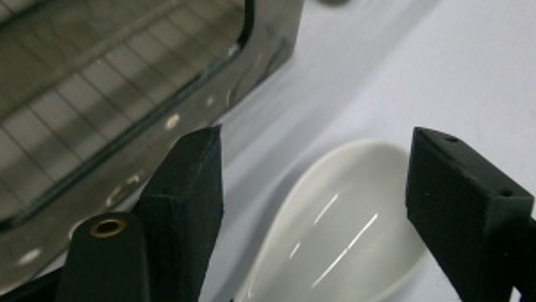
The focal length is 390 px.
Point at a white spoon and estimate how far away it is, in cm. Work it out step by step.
Location: (333, 234)
Endpoints: (270, 228), (387, 296)
Span in pixels = √((387 - 270)² + (296 - 228)²) = 135 px
Real span ≈ 4.2 cm
Depth = focal length · real span / span in pixels = 390 · 4.2 / 135 = 12.1 cm
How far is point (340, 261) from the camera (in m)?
0.125
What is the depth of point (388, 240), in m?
0.129
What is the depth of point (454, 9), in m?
0.185
